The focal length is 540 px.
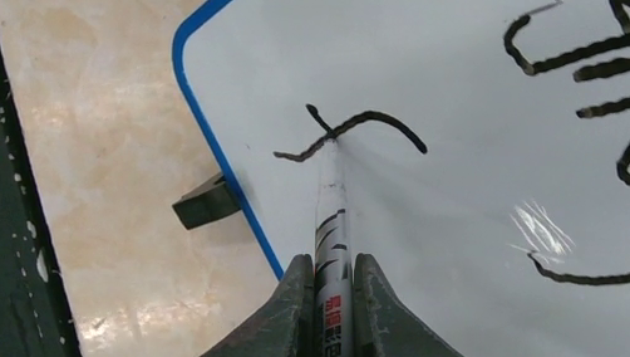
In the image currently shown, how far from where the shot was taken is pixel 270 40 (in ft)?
0.61

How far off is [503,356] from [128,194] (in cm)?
17.7

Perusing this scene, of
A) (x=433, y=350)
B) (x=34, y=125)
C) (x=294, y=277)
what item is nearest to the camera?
(x=433, y=350)

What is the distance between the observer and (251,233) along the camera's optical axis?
0.858 ft

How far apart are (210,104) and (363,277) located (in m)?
0.13

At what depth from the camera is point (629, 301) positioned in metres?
0.14

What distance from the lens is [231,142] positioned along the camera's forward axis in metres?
0.22

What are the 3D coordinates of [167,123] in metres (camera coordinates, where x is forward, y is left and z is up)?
(0.253, 0.067, 0.025)

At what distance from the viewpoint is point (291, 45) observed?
0.18 meters

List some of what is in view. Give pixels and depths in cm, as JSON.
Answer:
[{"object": "printed barrel", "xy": [330, 215], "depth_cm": 15.3}]

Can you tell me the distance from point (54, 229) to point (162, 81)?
0.277ft

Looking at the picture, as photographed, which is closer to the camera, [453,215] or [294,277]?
[294,277]

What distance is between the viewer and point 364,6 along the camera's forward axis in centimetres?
15.5

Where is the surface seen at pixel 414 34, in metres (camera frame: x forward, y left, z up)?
(0.148, -0.028, 0.040)

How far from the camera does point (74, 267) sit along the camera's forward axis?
0.26 meters

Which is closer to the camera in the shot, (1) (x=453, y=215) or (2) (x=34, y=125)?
(1) (x=453, y=215)

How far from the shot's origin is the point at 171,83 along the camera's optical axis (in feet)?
0.82

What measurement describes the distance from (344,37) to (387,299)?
9.1 cm
